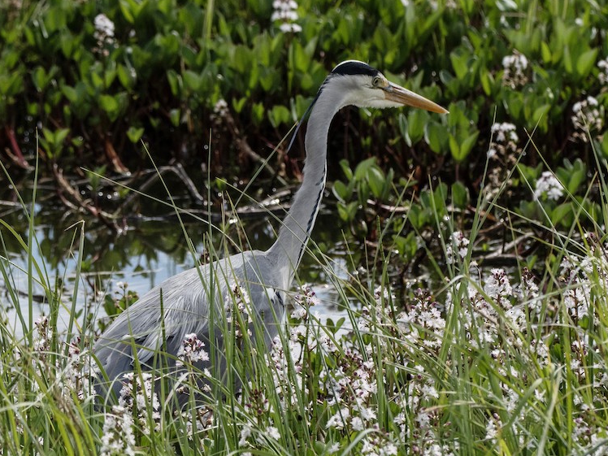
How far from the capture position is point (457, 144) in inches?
448

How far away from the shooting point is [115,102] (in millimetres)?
12898

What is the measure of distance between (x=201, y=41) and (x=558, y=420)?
7991 mm

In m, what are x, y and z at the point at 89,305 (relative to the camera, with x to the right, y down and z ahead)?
(-0.64, 0.23, 7.31)

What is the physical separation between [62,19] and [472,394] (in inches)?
343

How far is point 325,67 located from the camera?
13.5 meters

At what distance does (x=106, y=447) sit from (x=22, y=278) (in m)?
6.15

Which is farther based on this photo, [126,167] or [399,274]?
[126,167]

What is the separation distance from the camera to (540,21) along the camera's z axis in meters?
13.9

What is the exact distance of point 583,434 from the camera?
585 centimetres

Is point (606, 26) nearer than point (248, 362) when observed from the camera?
No

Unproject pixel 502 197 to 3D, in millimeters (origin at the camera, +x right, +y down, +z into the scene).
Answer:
(935, -145, 11544)

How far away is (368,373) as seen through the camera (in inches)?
268

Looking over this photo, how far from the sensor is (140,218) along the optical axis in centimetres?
1239

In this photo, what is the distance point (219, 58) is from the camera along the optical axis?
524 inches

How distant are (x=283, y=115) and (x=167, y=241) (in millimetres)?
996

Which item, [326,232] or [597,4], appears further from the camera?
[597,4]

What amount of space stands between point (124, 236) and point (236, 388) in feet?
13.1

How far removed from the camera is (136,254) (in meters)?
11.6

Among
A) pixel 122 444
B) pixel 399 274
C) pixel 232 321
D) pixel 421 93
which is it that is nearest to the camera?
pixel 122 444

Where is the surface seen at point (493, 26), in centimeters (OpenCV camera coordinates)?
(106, -112, 1369)

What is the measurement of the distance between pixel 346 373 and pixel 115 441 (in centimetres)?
164

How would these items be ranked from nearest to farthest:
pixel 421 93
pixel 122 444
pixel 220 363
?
pixel 122 444 → pixel 220 363 → pixel 421 93
